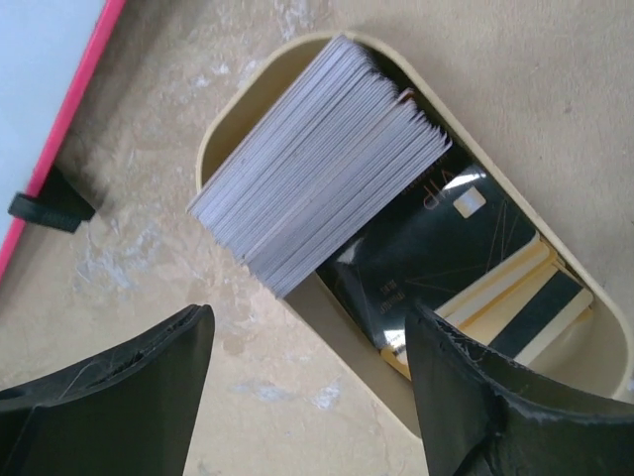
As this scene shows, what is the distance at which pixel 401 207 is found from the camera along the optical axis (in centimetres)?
18.3

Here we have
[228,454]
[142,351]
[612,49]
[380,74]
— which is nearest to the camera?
[142,351]

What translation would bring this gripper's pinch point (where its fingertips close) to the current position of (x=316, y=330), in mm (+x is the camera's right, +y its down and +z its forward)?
(3, 14, 36)

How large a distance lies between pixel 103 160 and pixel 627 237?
261mm

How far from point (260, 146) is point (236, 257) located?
0.144ft

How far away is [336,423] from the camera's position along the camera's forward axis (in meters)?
0.253

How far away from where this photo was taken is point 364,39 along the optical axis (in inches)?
5.61

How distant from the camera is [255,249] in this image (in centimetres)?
16.1

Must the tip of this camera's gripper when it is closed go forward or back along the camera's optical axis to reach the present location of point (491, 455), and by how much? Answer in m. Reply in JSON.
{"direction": "back", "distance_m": 0.077}

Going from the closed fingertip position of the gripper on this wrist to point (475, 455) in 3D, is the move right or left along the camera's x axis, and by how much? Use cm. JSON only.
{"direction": "right", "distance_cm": 3.3}

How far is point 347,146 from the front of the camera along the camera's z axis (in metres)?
0.139

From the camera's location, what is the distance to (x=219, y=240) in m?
0.164

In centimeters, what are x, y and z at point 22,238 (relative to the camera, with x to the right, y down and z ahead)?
(-18.2, 0.0, 26.7)

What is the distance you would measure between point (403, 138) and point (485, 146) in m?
0.068

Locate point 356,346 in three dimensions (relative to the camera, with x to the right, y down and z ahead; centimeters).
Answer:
(1.8, 5.1, 20.0)

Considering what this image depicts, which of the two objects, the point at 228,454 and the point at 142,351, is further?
the point at 228,454

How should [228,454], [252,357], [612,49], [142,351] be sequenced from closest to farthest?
[142,351], [612,49], [252,357], [228,454]

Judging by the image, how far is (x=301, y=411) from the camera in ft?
0.840

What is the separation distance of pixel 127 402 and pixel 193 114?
0.160 meters

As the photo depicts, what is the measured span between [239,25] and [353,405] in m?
0.208

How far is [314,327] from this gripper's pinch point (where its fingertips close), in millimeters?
39

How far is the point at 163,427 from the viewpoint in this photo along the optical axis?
0.342ft

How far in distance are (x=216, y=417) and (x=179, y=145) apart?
173 millimetres

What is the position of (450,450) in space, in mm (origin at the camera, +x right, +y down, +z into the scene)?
(30, 48, 95)

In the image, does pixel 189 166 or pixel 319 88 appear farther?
pixel 189 166

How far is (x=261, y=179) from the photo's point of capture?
0.494 feet

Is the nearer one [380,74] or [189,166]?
[380,74]
